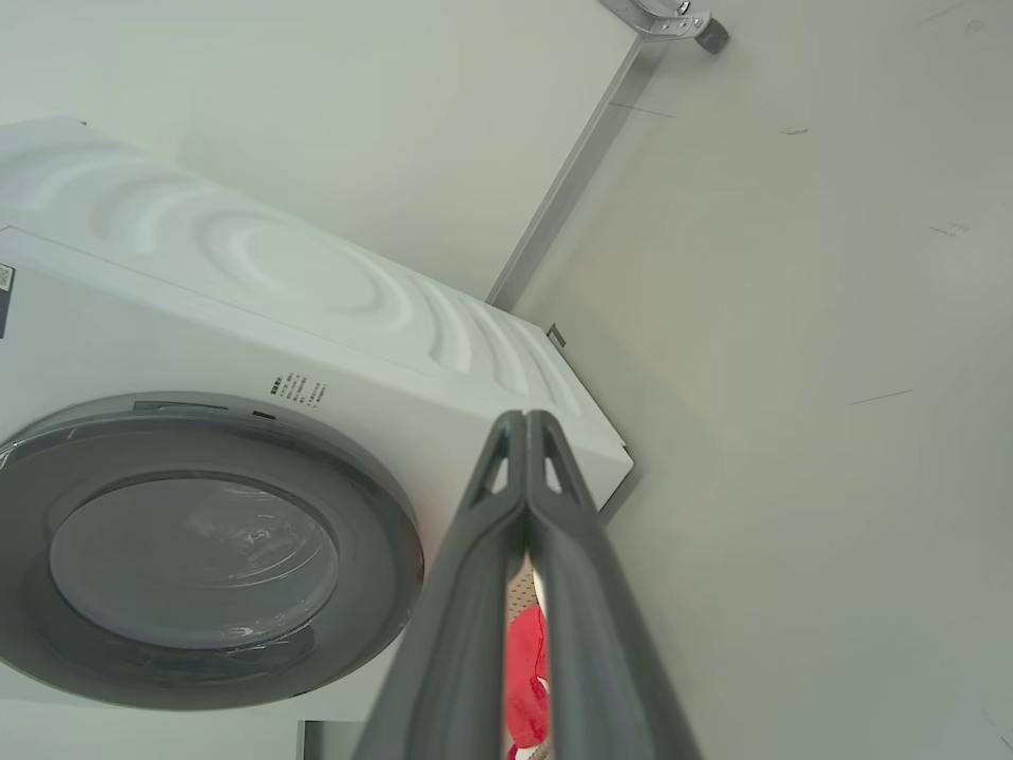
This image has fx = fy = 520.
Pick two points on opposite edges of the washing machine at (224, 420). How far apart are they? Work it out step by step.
Actual size ≈ 68.0 cm
Opposite edges: (205, 709), (240, 195)
Size in the image = √((240 - 205)² + (709 - 195)²) = 515 px
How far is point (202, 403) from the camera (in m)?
0.471
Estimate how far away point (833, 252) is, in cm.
54.7
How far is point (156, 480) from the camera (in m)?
0.506
